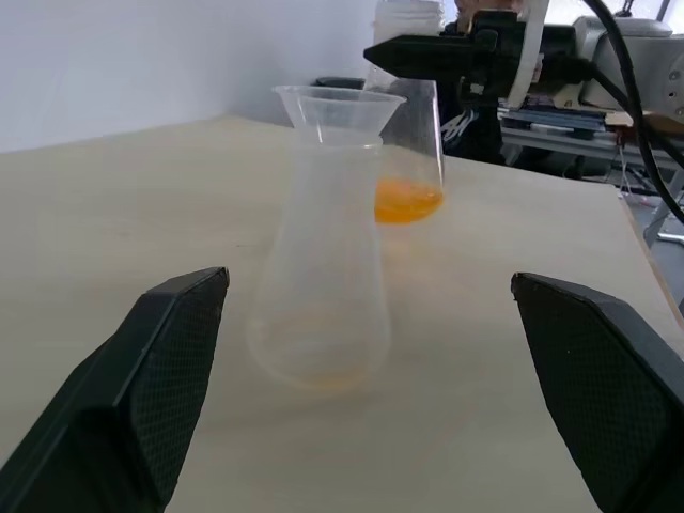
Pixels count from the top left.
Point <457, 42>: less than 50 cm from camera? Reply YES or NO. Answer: YES.
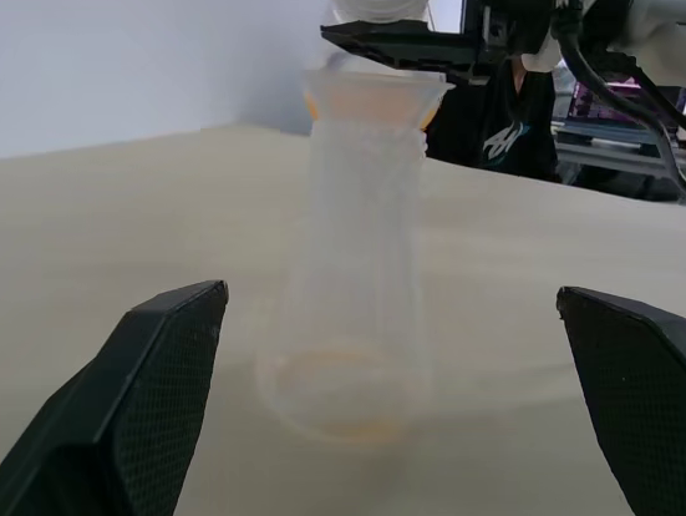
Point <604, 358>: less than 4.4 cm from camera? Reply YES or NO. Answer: NO.
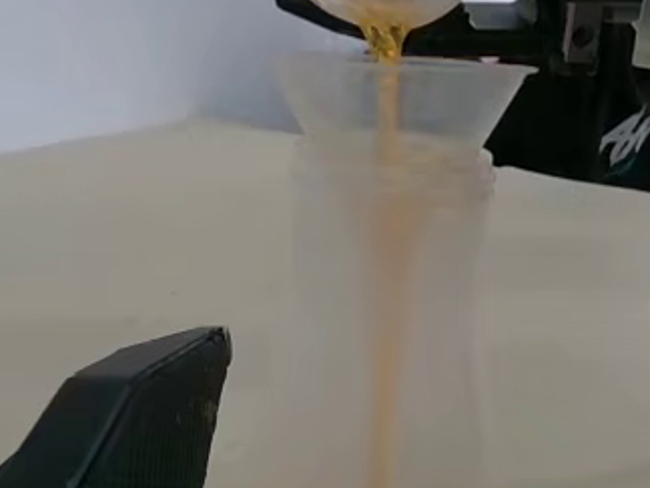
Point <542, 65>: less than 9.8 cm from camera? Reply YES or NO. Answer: NO.
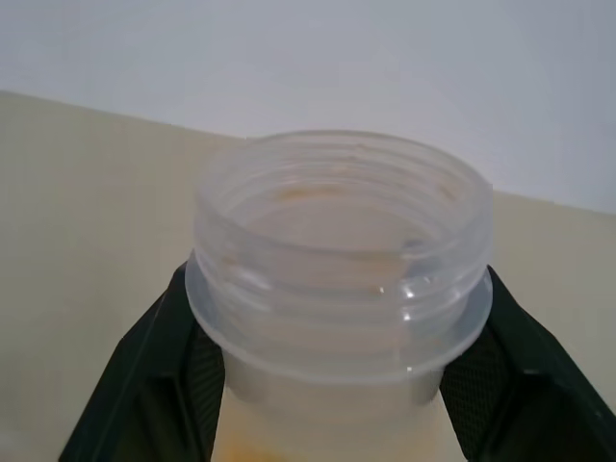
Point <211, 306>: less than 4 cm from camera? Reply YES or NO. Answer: NO.
